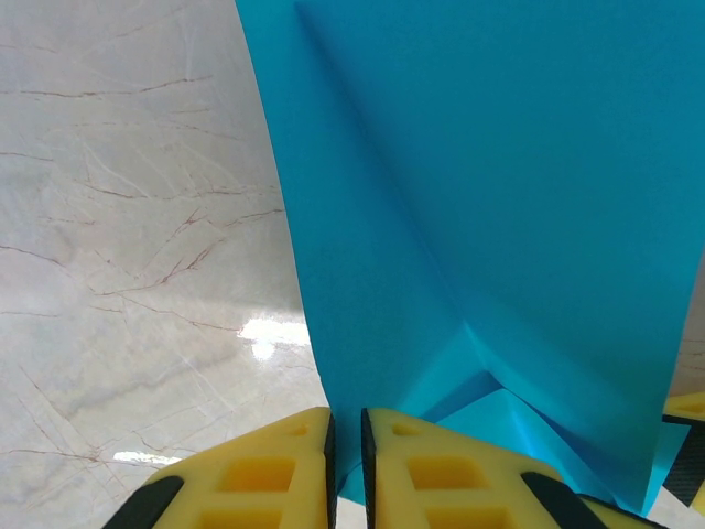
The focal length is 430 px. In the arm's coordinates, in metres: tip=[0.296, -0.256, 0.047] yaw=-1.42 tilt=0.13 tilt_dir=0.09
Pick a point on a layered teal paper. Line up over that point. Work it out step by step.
Layered teal paper: at (490, 162)
Where the gripper would land: (348, 380)
Gap right in the picture ≈ 0.033 m
Gap up in the picture ≈ 0.054 m
Picture right, in the arm's axes = (cos(yaw), sin(yaw)) = (cos(-1.42), sin(-1.42)) = (0.150, -0.989)
Picture up, in the arm's axes = (-sin(yaw), cos(yaw)) = (0.989, 0.150)
Move = gap right * picture right + gap up * picture up = 0.033 * (0.150, -0.989) + 0.054 * (0.989, 0.150) = (0.058, -0.025) m
Goal = tip + move = (0.296, -0.256) + (0.058, -0.025) = (0.354, -0.281) m
Distance to move = sqrt(0.058^2 + (-0.025)^2) = 0.063 m
Lined up already (within 0.02 m)? 0.063 >= 0.02, so no
